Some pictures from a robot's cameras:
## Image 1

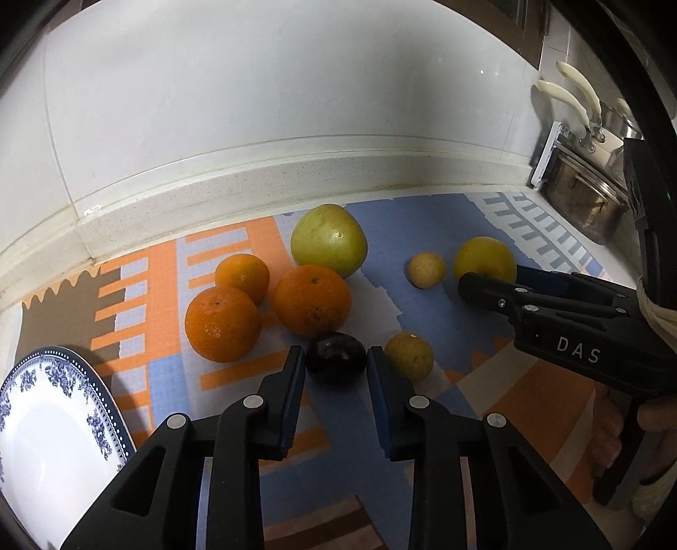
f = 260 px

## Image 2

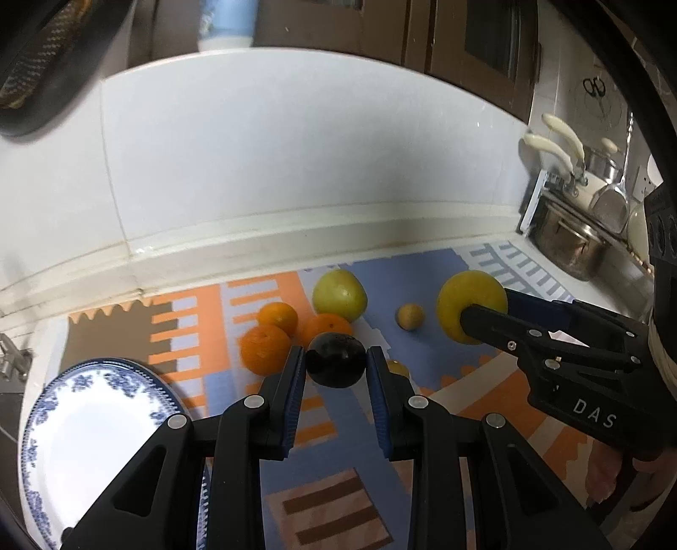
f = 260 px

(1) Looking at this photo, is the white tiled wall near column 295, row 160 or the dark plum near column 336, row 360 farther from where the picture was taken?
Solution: The white tiled wall, I'd say.
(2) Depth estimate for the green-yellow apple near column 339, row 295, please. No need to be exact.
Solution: The camera is 22 cm from the green-yellow apple near column 339, row 295.
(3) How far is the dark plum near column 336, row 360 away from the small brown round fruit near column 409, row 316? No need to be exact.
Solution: About 14 cm apart.
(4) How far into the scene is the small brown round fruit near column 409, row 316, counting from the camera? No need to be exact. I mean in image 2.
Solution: The camera is 23 cm from the small brown round fruit near column 409, row 316.
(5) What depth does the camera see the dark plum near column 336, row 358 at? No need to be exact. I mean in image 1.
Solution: 11 cm from the camera.
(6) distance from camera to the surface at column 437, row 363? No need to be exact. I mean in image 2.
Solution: About 21 cm from the camera.
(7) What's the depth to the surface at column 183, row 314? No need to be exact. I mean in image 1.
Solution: Roughly 15 cm from the viewpoint.
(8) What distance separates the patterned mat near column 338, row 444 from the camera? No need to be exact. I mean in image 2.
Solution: I'd estimate 15 cm.
